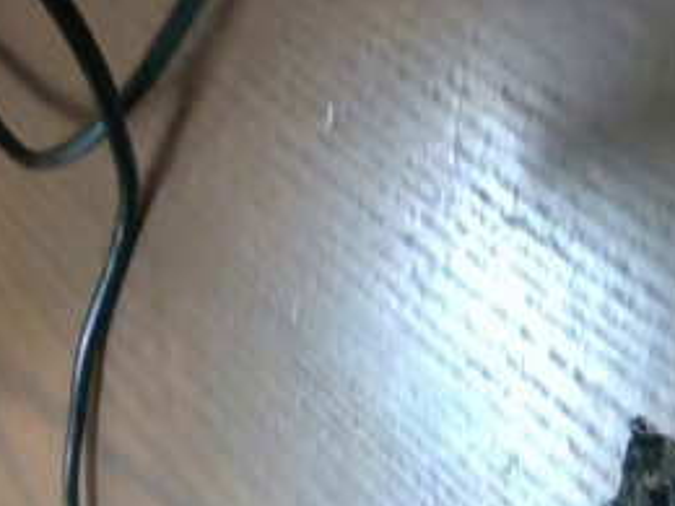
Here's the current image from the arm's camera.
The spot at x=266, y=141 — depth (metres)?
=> 0.155 m
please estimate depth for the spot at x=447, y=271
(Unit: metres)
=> 0.141 m
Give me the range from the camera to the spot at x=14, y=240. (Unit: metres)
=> 0.216 m
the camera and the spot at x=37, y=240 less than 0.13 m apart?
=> no
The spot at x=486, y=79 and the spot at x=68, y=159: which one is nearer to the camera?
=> the spot at x=486, y=79
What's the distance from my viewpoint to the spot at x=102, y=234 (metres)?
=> 0.192 m
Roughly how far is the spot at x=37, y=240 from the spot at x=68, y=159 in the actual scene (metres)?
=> 0.031 m
